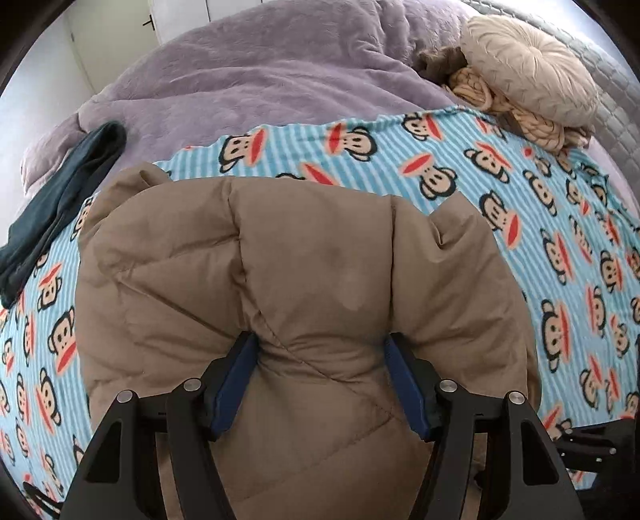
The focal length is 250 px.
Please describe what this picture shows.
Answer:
Two black grippers with blue pads hold a puffy tan quilted item above a bed covered with patterned and plain fabrics.
The spot at (191, 92) and the spot at (422, 129): which of them is farther from the lens?
Answer:
The spot at (191, 92)
Identify whichever of the purple plush blanket near (260, 80) and the tan quilted puffer jacket near (280, 280) lies farther from the camera.
Answer:
The purple plush blanket
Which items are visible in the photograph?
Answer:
Tan quilted item, monkey-print fabric, purple blanket, dark cloth, round cushion, braided item, grippers, door
Tell which is farther away: the spot at (355, 126) or the spot at (364, 303).
Answer:
The spot at (355, 126)
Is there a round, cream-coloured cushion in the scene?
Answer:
Yes, there is one.
Estimate the camera's range to the spot at (332, 431). Report lengths in millimeters.
Answer:
Approximately 95 millimetres
